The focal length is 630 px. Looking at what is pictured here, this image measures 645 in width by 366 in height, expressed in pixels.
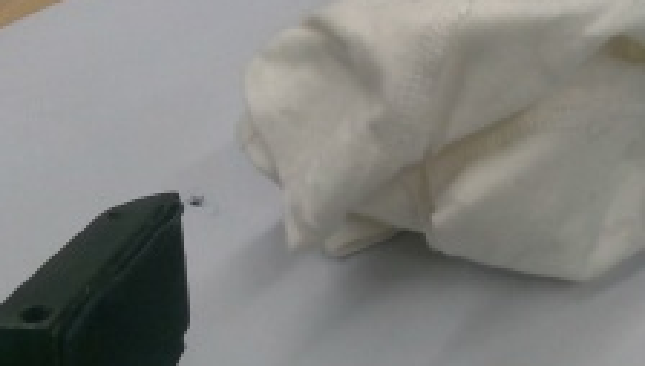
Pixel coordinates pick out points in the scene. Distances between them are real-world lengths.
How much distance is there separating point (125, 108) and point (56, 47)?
0.258ft

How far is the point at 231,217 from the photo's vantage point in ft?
0.76

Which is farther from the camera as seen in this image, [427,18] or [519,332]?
[519,332]

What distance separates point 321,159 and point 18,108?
0.653ft

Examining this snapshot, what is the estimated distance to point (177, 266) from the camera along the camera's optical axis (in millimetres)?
97

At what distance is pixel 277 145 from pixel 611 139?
0.301ft

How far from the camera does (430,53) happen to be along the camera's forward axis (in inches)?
5.71

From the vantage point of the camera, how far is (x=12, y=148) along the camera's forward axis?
0.923ft

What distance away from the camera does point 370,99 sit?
157 mm

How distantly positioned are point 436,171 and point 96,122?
177 millimetres

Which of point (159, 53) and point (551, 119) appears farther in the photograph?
point (159, 53)

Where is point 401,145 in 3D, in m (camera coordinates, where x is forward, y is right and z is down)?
(0.156, 0.020, -0.009)

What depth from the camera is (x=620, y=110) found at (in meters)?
0.16

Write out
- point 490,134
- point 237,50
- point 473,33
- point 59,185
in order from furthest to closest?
point 237,50 → point 59,185 → point 490,134 → point 473,33

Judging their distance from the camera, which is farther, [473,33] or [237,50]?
[237,50]

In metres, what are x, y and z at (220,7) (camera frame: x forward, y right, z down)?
(0.339, -0.054, -0.094)

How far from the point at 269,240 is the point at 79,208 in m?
0.08

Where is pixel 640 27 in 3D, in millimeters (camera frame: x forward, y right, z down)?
(146, 77, -38)

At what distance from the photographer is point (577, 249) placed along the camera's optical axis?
0.578 feet

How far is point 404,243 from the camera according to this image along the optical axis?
20.8 centimetres

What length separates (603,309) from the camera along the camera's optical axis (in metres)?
0.18

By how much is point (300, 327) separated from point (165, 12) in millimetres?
217

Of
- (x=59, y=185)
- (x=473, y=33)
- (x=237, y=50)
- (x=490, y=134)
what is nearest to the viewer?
(x=473, y=33)
